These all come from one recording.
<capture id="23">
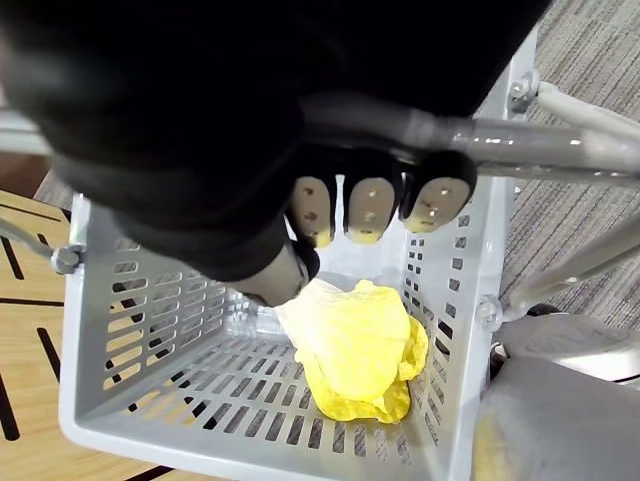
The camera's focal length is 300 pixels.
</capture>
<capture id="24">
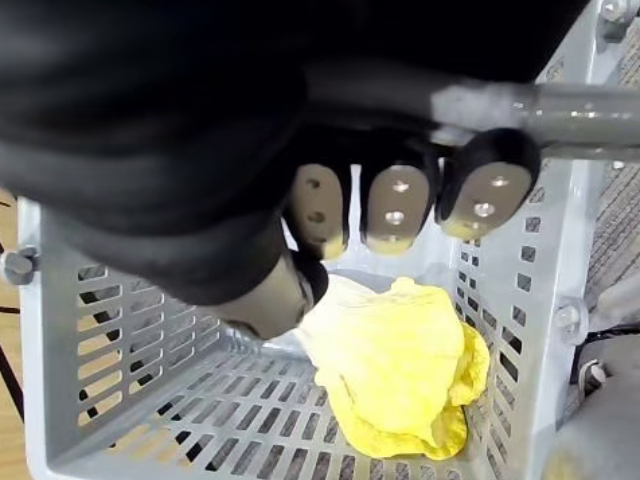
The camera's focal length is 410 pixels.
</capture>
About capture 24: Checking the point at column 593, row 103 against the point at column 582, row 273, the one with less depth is the point at column 593, row 103.
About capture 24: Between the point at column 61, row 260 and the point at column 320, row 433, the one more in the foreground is the point at column 61, row 260.
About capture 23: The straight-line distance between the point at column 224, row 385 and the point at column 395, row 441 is 16 cm.
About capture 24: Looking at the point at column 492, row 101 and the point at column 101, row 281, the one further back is the point at column 101, row 281.
